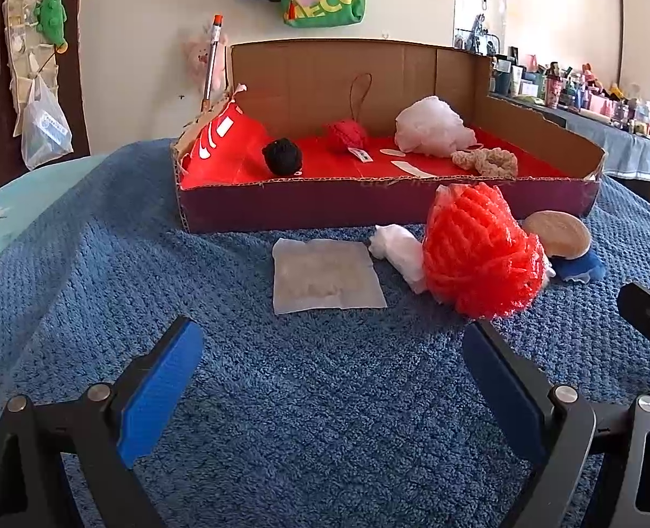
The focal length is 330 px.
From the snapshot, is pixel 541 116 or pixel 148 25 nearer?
pixel 541 116

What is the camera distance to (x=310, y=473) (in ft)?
0.316

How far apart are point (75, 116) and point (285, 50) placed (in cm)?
134.6

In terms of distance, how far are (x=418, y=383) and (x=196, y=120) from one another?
0.822 ft

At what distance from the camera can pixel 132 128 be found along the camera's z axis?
1.254 m

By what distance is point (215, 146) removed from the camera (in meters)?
0.293

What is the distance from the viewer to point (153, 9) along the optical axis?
3.153 feet

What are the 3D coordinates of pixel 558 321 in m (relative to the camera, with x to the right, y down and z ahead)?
(0.128, 0.036, 0.151)

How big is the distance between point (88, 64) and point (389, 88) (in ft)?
4.870

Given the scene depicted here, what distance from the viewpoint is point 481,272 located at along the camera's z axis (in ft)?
0.436

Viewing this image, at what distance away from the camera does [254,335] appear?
15.2 cm

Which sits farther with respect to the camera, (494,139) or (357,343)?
(494,139)

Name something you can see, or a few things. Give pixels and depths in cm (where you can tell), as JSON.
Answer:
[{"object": "red foam net ball", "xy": [482, 251]}, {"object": "shallow cardboard box", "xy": [387, 206], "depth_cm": 22.1}]

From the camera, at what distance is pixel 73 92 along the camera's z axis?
103.1 cm

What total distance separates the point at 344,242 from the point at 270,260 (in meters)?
0.049

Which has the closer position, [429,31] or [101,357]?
[101,357]

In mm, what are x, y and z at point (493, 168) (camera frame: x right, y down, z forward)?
(174, -95, 303)

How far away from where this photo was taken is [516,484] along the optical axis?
0.084 metres
